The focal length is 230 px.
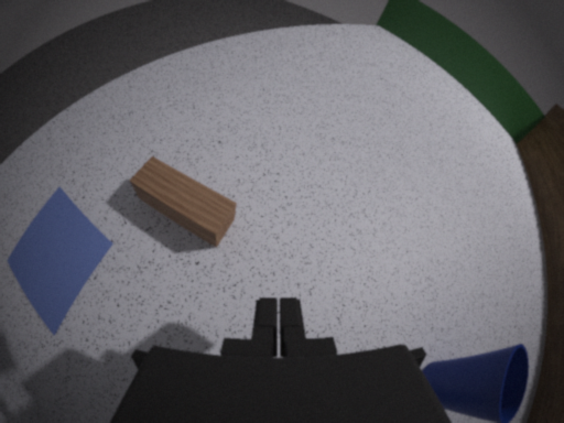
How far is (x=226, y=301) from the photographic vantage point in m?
0.164

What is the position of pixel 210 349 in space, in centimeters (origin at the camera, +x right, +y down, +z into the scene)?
(-5.2, 10.2, 14.3)

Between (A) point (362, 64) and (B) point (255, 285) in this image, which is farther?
(A) point (362, 64)

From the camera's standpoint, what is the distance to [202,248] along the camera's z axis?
0.178 meters

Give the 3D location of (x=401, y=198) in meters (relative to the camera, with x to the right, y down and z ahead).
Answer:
(0.149, -0.016, 0.260)

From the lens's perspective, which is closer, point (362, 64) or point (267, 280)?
point (267, 280)

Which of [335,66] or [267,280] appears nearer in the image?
[267,280]

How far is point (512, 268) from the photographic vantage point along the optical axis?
27.4cm

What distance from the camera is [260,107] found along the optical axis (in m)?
0.275

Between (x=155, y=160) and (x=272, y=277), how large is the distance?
138 mm

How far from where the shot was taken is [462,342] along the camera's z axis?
187 mm

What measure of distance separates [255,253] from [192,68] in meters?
0.301

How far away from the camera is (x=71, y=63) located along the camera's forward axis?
1.210m

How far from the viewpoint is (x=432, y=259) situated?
0.230 m

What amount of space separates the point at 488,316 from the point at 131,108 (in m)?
0.564

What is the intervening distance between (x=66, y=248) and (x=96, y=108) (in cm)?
19.8

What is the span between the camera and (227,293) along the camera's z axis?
0.547ft
